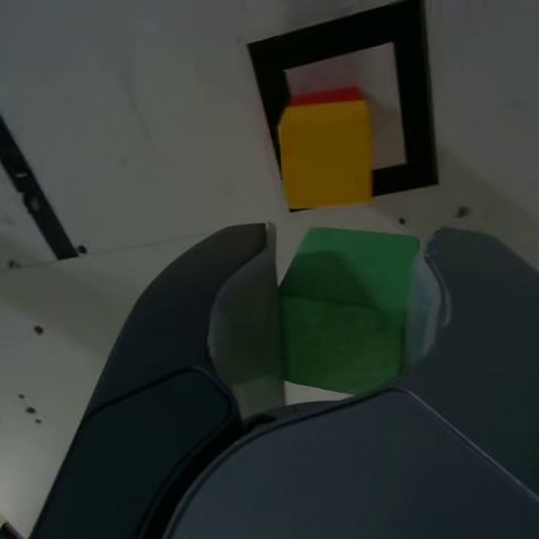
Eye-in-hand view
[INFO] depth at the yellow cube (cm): 20
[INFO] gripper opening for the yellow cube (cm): 4
